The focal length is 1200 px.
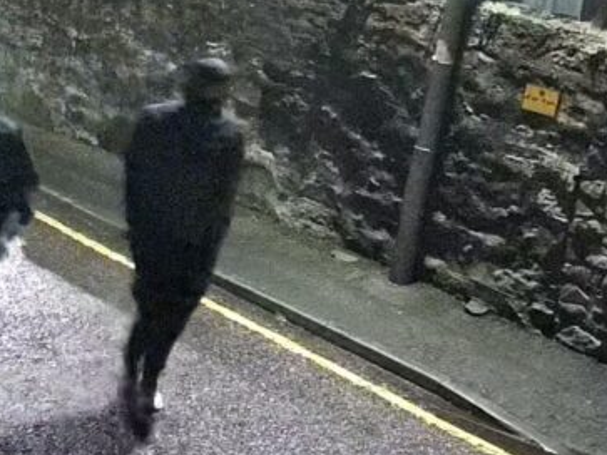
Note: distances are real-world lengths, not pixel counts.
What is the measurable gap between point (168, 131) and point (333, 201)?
3.25m

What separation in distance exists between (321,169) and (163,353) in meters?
3.14

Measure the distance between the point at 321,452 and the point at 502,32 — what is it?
3.21m

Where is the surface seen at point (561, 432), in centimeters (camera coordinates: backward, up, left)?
(-631, -103, -129)

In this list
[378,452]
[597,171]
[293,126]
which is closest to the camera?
[378,452]

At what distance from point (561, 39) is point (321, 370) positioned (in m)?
2.47

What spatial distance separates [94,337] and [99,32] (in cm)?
454

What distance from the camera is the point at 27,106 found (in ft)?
37.3

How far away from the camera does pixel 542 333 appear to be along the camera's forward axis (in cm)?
763

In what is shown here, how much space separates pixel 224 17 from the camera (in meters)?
9.44

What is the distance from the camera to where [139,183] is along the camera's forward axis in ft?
18.9

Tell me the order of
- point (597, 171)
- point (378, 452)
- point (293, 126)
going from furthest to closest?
point (293, 126) > point (597, 171) > point (378, 452)

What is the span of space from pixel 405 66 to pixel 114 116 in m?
3.27

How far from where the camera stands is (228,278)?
26.0 ft

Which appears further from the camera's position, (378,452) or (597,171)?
(597,171)

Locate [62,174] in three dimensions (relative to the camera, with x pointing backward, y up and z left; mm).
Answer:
(-9920, 439, 2013)

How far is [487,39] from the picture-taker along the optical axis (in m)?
7.72

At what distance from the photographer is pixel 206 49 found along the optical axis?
31.6ft

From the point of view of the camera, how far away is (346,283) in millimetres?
8135

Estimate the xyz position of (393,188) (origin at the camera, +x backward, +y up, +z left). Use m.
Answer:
(-8.44, 0.27, -0.62)

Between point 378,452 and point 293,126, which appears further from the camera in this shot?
point 293,126

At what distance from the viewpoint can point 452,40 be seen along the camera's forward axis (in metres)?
7.74
